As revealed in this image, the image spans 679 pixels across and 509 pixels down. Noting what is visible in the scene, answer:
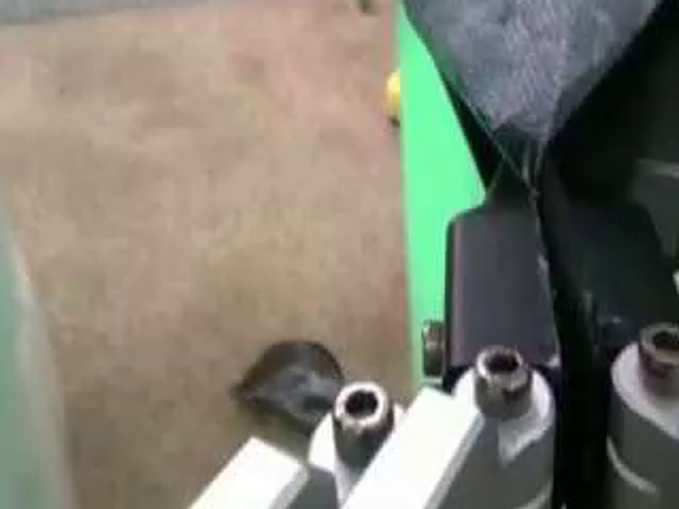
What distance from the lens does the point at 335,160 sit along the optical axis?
24.80 inches

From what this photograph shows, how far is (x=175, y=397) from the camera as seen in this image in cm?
47.4

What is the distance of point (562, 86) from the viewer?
0.121 metres

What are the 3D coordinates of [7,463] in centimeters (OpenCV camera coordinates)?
(-9.4, 4.4, 22.1)

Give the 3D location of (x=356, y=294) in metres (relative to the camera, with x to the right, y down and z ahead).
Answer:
(0.015, 0.022, 0.519)

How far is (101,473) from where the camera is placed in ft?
1.450

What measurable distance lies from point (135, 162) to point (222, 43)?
193 mm

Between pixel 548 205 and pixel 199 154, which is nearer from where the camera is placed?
pixel 548 205

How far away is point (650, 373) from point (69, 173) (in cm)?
63.3

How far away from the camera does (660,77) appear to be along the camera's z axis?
0.122 m

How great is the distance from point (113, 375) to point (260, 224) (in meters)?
0.146

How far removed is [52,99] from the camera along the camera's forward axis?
2.429 ft

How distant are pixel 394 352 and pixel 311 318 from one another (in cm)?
6.7

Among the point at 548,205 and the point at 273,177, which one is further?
the point at 273,177

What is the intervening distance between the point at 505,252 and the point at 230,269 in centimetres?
44.9

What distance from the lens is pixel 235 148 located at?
25.89 inches

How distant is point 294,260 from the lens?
0.549 metres

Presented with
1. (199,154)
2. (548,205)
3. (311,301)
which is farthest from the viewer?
(199,154)

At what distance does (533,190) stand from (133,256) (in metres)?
0.485

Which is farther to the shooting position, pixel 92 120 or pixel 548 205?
pixel 92 120

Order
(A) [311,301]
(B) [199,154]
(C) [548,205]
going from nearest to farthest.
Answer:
1. (C) [548,205]
2. (A) [311,301]
3. (B) [199,154]

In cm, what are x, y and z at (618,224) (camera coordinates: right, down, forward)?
(4.8, -0.4, 11.3)

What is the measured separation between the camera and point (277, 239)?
56.9cm
